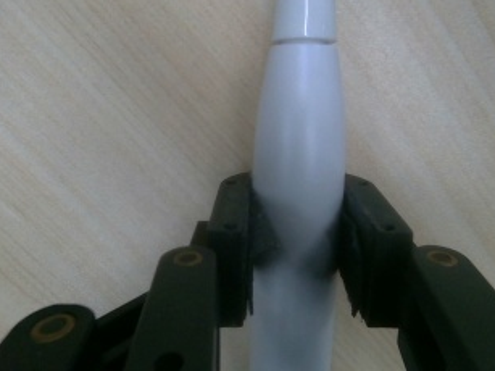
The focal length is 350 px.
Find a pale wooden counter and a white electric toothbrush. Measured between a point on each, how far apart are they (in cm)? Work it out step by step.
Pale wooden counter: pixel (41, 105), depth ~ 10.5 cm
White electric toothbrush: pixel (299, 145), depth ~ 8.2 cm
Difference across the image ~ 7.6 cm
Depth difference = 10.5 - 8.2 = 2.3 cm
Distance = sqrt(difference across the image**2 + depth difference**2) = sqrt(7.6**2 + 2.3**2) = 7.9 cm
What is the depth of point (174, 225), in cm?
11.7
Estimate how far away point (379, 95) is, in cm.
11.3
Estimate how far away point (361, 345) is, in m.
0.138
